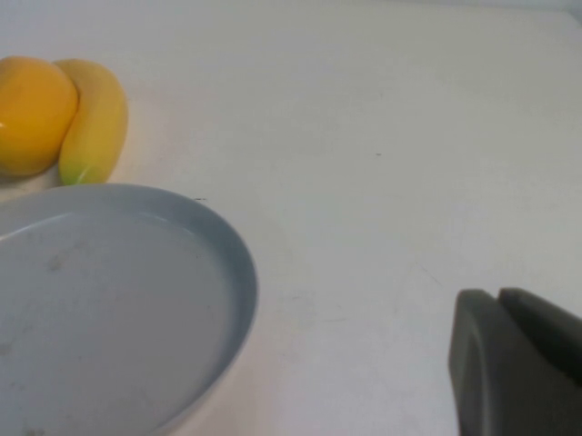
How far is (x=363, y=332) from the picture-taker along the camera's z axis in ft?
1.044

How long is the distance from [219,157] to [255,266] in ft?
0.482

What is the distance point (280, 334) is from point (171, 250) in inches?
3.59

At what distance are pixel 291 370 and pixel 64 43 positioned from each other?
449 mm

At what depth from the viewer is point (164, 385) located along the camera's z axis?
27.7 cm

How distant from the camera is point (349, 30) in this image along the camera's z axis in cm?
65.2

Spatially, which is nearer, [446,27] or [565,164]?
[565,164]

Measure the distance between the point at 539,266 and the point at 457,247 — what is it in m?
0.053

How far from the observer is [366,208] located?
15.91 inches

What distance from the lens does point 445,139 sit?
483 millimetres

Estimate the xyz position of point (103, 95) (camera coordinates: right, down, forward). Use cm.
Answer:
(-13.8, -10.0, 41.2)

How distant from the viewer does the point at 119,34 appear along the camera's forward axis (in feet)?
1.970

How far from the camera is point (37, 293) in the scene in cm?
31.9

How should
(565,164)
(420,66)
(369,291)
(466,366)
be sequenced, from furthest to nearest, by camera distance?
(420,66) → (565,164) → (369,291) → (466,366)

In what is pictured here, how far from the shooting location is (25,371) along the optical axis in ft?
0.921

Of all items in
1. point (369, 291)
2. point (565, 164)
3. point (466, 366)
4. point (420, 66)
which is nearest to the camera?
point (466, 366)

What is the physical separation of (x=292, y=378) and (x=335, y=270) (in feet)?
0.282

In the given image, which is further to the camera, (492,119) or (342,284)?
(492,119)

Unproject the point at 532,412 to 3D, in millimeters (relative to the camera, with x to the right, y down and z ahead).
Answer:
(31, 23, 70)

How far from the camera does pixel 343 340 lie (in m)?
0.313

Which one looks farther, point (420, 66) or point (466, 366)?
point (420, 66)

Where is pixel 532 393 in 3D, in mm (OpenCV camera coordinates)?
(33, 22, 75)

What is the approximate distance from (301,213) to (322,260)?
49 millimetres
